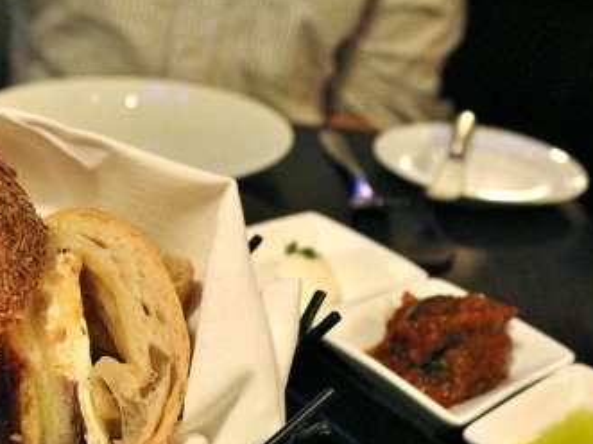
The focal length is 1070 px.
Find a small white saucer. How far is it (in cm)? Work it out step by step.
Position in the image: (486, 163)
Edges: (375, 144), (588, 183)
Size in the image = sqrt((588 - 375)**2 + (183 - 144)**2) = 217 px
Actual size ~ 14.7 cm
Distance = focal length * actual size / size in the image = 1070 * 14.7 / 217 = 72.5 cm
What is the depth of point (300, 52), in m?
0.844
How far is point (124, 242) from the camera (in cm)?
40.1
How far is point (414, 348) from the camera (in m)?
0.522
